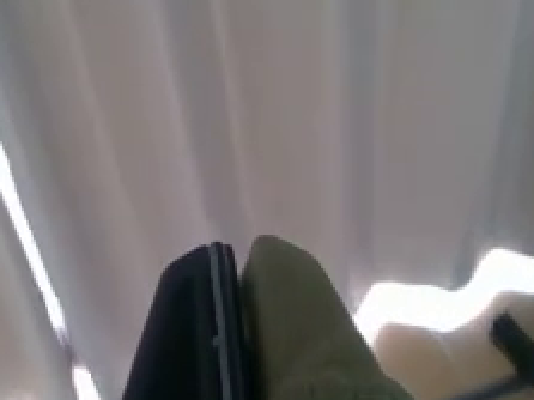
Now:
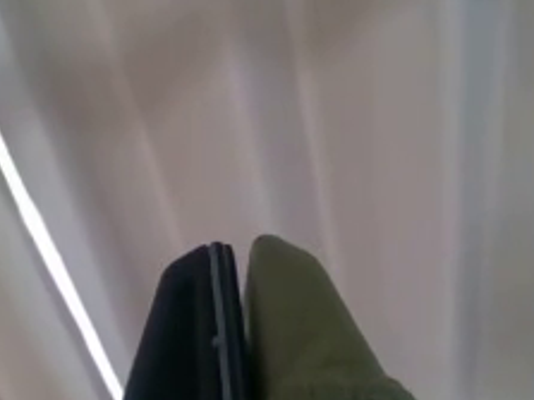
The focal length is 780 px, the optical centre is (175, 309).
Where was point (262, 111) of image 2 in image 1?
out of view
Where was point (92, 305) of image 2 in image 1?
out of view
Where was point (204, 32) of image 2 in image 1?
out of view
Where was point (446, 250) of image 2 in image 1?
[331, 39]
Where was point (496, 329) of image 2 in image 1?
[388, 156]
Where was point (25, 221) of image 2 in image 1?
out of view
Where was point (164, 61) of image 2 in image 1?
out of view
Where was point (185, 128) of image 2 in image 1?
out of view
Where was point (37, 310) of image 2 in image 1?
out of view
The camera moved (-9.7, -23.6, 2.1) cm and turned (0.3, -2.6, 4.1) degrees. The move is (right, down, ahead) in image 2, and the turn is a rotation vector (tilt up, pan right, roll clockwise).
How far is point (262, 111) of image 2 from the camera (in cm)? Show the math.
In image 1: out of view, so can't triangulate
Depth by eye ~ 64.6 cm
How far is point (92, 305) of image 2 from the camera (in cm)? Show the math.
In image 1: out of view, so can't triangulate
Depth by eye ~ 73.1 cm
